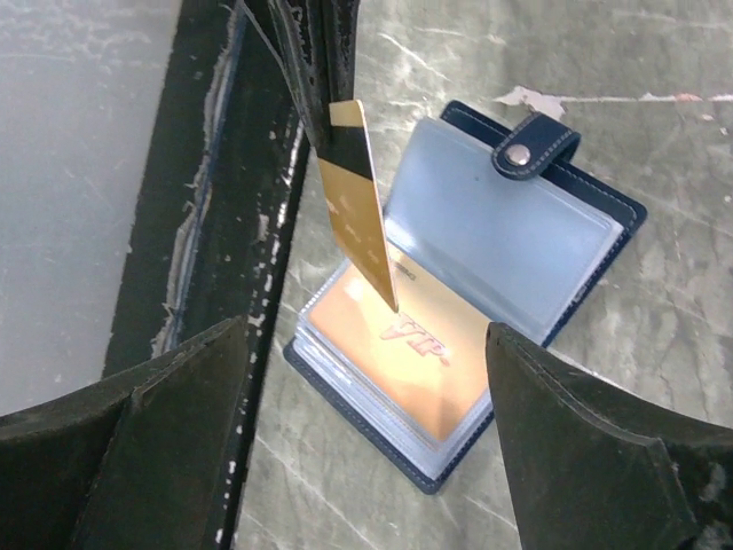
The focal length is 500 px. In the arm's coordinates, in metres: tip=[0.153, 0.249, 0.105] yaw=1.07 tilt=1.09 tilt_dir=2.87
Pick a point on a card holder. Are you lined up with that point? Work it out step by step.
Card holder: pixel (512, 229)
Where the gripper would land if it went straight down: (436, 342)
Error right in the picture ≈ 0.035 m
Error up in the picture ≈ 0.046 m
Picture right, in the arm's axes = (cos(yaw), sin(yaw)) = (cos(1.07), sin(1.07)) = (0.480, 0.877)
Picture up, in the arm's axes = (-sin(yaw), cos(yaw)) = (-0.877, 0.480)
Move = error right × picture right + error up × picture up = 0.035 × (0.480, 0.877) + 0.046 × (-0.877, 0.480) = (-0.024, 0.053) m
Target = tip + move = (0.153, 0.249) + (-0.024, 0.053) = (0.129, 0.302) m
Length of the move = √((-0.024)² + 0.053²) = 0.058 m
Lined up (within 0.02 m)? 0.058 ≥ 0.02, so no
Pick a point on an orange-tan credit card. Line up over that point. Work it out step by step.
Orange-tan credit card: pixel (346, 171)
Where the gripper would land if it went straight down: (436, 342)
Error right in the picture ≈ -0.002 m
Error up in the picture ≈ 0.048 m
Picture right, in the arm's axes = (cos(yaw), sin(yaw)) = (cos(1.07), sin(1.07)) = (0.480, 0.877)
Picture up, in the arm's axes = (-sin(yaw), cos(yaw)) = (-0.877, 0.480)
Move = error right × picture right + error up × picture up = -0.002 × (0.480, 0.877) + 0.048 × (-0.877, 0.480) = (-0.043, 0.021) m
Target = tip + move = (0.153, 0.249) + (-0.043, 0.021) = (0.110, 0.270) m
Length of the move = √((-0.043)² + 0.021²) = 0.048 m
Lined up before moving (within 0.02 m)? 0.048 ≥ 0.02, so no
